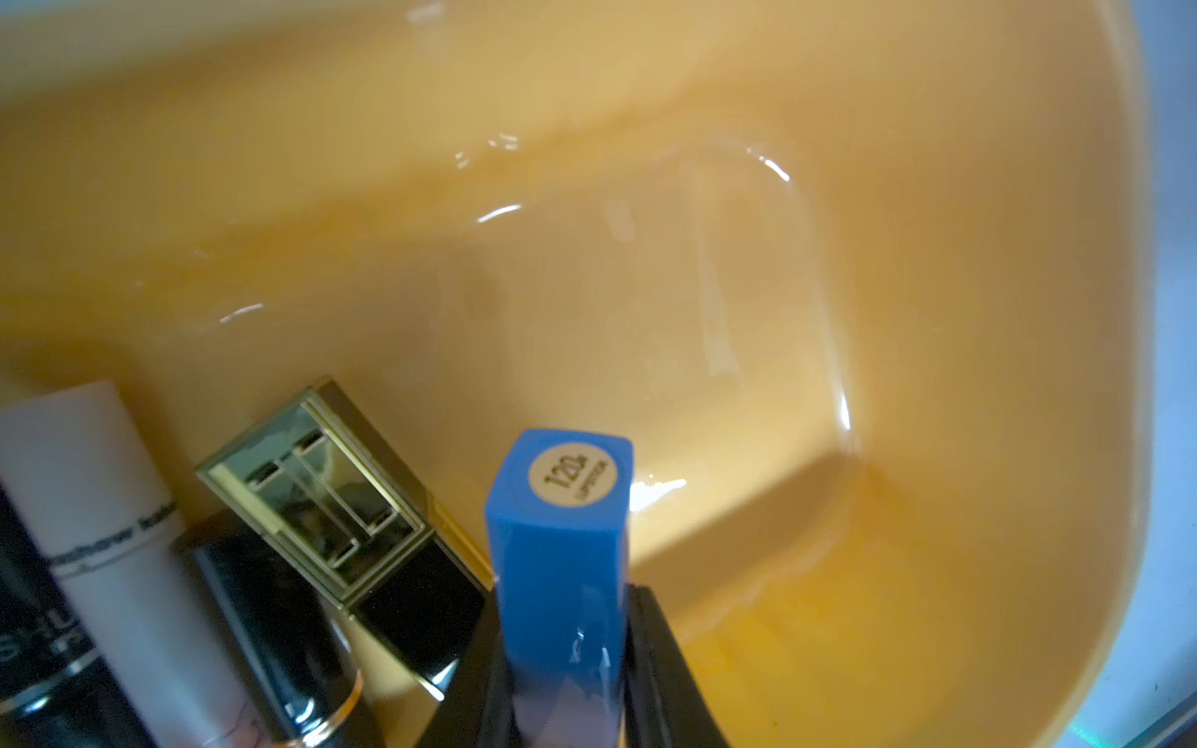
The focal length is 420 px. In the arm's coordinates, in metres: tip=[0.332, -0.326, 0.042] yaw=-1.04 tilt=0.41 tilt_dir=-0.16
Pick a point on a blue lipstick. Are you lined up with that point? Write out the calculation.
Blue lipstick: pixel (557, 550)
Spot straight below the gripper: (591, 606)
Gap right in the picture: about -0.013 m
Gap up in the picture: about 0.033 m
Picture right, in the arm's axes = (cos(yaw), sin(yaw)) = (cos(-1.04), sin(-1.04)) = (0.506, -0.862)
Picture up, in the arm's axes = (-sin(yaw), cos(yaw)) = (0.862, 0.506)
Move = gap right * picture right + gap up * picture up = -0.013 * (0.506, -0.862) + 0.033 * (0.862, 0.506) = (0.022, 0.028) m
New position = tip + move = (0.332, -0.326) + (0.022, 0.028) = (0.354, -0.298) m
Distance to move = sqrt(0.022^2 + 0.028^2) = 0.036 m
Lined up (within 0.02 m)? 0.036 >= 0.02, so no
